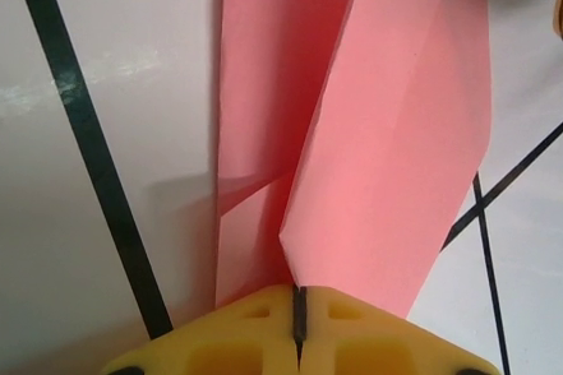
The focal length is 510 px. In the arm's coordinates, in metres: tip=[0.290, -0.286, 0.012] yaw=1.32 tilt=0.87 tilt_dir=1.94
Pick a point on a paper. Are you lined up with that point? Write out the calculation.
Paper: at (355, 125)
Spot straight below the gripper: (283, 305)
Offset right in the image ≈ 0.016 m
Offset up in the image ≈ 0.035 m
Image right, in the arm's axes = (cos(yaw), sin(yaw)) = (cos(1.32), sin(1.32)) = (0.248, 0.969)
Image up, in the arm's axes = (-sin(yaw), cos(yaw)) = (-0.969, 0.248)
Move = offset right × image right + offset up × image up = 0.016 × (0.248, 0.969) + 0.035 × (-0.969, 0.248) = (-0.030, 0.024) m
Goal = tip + move = (0.290, -0.286) + (-0.030, 0.024) = (0.260, -0.262) m
Distance to move = √((-0.030)² + 0.024²) = 0.038 m
Lined up (within 0.02 m)? 0.038 ≥ 0.02, so no
